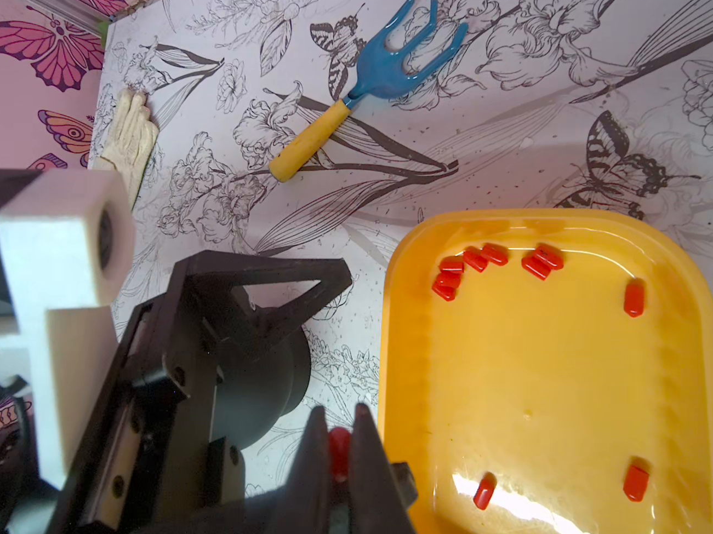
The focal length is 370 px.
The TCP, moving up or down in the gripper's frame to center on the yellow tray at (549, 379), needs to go 11.6cm down.
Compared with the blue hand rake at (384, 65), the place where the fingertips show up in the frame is lower.
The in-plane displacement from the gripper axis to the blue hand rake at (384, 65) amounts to 4.0cm right and 5.2cm up.
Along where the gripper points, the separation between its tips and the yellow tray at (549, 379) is 11.7cm.
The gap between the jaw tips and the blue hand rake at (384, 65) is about 31.2cm.
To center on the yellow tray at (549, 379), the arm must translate right.
